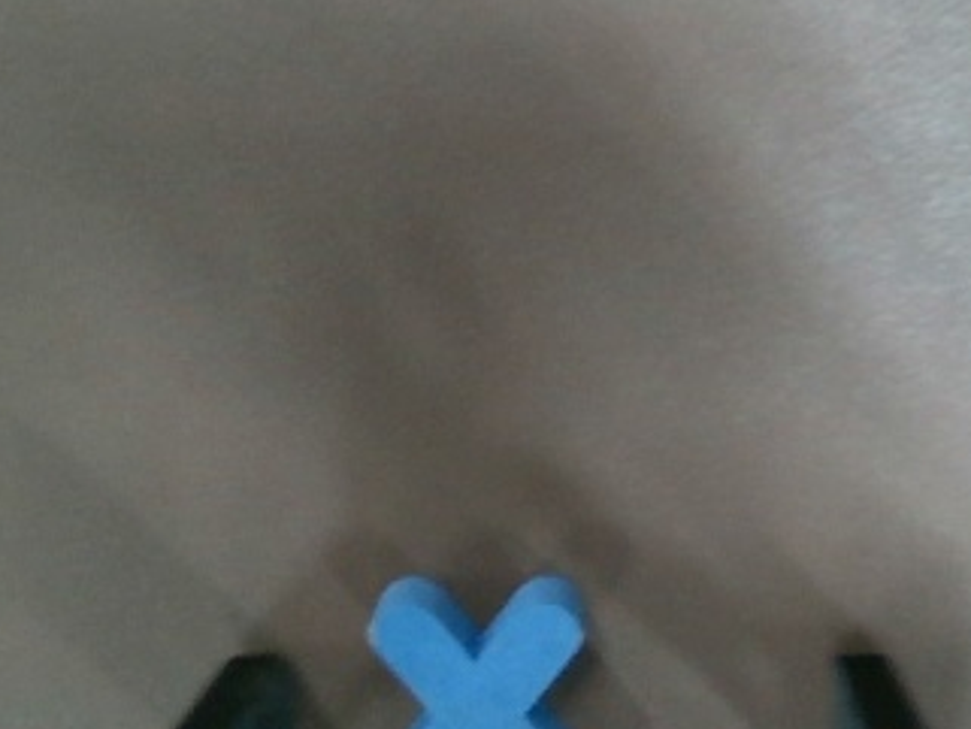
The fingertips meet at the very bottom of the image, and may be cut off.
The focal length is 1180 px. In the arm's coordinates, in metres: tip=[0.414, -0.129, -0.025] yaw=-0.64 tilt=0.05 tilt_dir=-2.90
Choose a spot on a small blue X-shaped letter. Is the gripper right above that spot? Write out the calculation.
Small blue X-shaped letter: at (479, 682)
Going straight down, the gripper lands at: (559, 697)
Error right in the image ≈ -0.008 m
Error up in the image ≈ 0.012 m
Image right, in the arm's axes = (cos(yaw), sin(yaw)) = (cos(-0.64), sin(-0.64)) = (0.802, -0.597)
Image up, in the arm's axes = (-sin(yaw), cos(yaw)) = (0.597, 0.802)
Move = error right × image right + error up × image up = -0.008 × (0.802, -0.597) + 0.012 × (0.597, 0.802) = (0.001, 0.014) m
New position = tip + move = (0.414, -0.129) + (0.001, 0.014) = (0.415, -0.115) m
Length of the move = √(0.001² + 0.014²) = 0.014 m
Lined up (within 0.02 m)? 0.014 < 0.02, so yes
